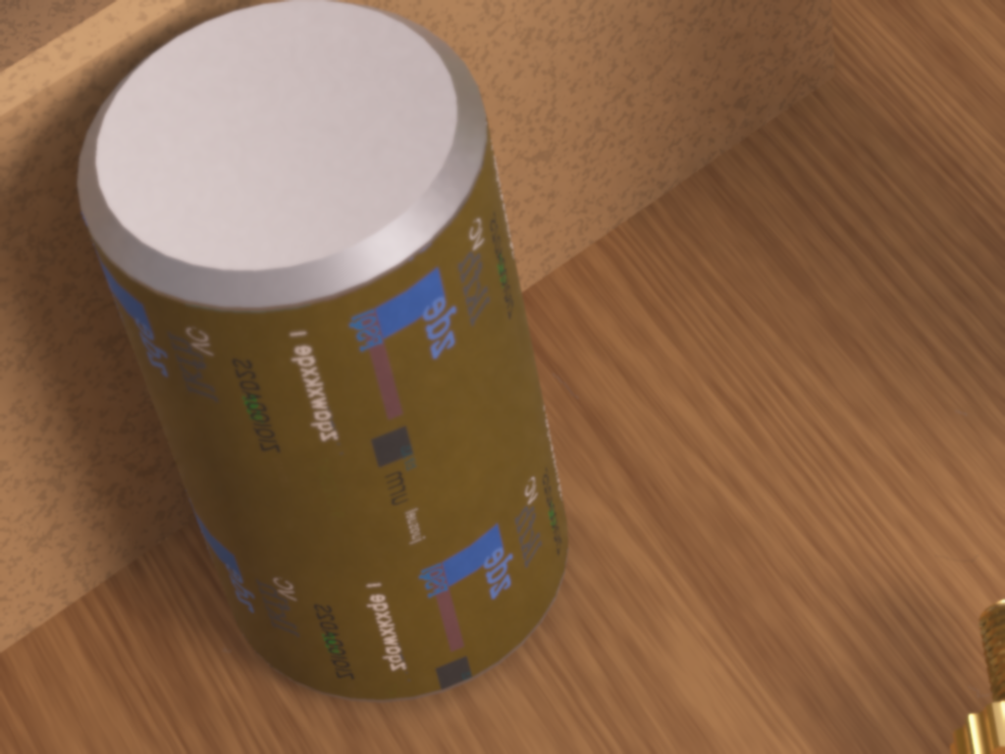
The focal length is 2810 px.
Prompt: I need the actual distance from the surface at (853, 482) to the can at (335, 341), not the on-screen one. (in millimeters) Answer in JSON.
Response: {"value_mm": 140}

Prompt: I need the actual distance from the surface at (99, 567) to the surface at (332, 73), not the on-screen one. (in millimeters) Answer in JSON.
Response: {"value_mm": 136}

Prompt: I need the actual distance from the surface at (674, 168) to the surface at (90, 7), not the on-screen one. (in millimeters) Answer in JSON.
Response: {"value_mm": 148}

